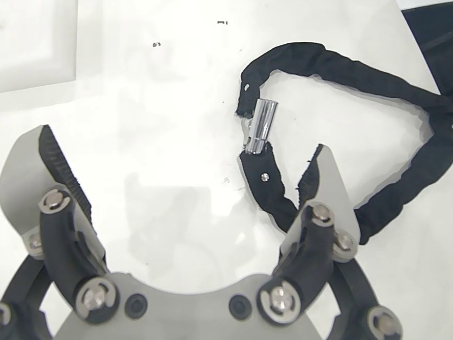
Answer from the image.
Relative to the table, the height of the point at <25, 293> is 16.4 cm.
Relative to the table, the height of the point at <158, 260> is 0.0 cm.
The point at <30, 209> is 15.9 cm above the table.
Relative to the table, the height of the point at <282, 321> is 17.8 cm.
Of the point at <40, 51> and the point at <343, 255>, the point at <40, 51> is lower.
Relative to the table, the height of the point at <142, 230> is 0.0 cm.
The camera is 24.2 cm above the table.
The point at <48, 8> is 3.6 cm above the table.
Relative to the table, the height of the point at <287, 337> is 17.7 cm.
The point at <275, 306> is 17.6 cm above the table.
